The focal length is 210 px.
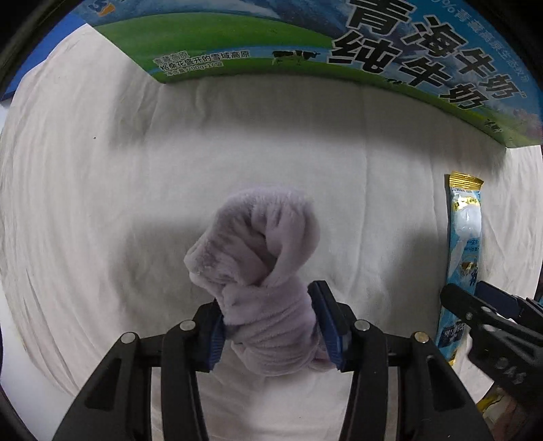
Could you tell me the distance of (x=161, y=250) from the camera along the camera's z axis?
112 mm

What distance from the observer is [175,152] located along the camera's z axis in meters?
0.11

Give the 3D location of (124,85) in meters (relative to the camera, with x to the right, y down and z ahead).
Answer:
(-0.118, -0.115, 0.101)

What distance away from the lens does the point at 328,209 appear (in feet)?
0.36

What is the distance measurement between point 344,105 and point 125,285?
0.18m

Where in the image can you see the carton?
(424,68)

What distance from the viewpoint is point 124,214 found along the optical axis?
111 millimetres

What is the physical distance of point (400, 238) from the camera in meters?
0.11

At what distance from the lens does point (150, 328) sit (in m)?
0.12

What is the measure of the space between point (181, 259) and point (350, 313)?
0.309ft

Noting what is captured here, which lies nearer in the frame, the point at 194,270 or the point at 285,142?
the point at 194,270

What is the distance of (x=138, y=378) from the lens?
1.85 inches

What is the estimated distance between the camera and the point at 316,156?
106 millimetres

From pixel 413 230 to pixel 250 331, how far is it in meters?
0.11

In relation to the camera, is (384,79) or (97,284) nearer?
(384,79)

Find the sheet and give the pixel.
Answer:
(101,176)

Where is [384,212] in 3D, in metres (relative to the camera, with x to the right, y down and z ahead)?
(0.064, -0.011, 0.108)

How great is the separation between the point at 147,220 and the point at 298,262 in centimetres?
9.4
